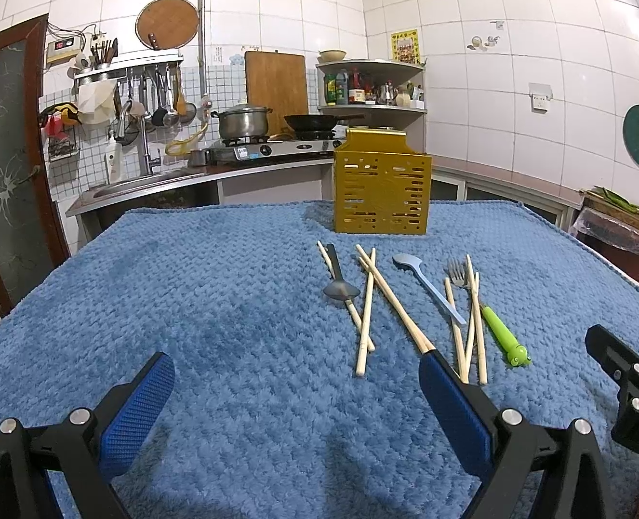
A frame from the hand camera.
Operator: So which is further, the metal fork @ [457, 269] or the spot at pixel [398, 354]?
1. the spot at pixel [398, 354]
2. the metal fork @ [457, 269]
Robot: 2.
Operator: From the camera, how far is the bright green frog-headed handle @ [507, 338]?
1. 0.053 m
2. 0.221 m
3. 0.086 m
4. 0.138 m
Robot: 2.
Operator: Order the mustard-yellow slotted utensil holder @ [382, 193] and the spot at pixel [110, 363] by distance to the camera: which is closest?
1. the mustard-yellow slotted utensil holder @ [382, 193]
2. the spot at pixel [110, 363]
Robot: 2.
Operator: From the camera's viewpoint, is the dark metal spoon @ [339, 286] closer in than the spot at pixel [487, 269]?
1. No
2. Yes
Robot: 2.
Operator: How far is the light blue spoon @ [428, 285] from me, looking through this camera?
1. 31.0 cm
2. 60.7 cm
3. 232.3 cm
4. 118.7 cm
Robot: 1.
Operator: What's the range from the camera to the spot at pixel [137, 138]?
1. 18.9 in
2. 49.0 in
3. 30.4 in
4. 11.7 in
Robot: 2.
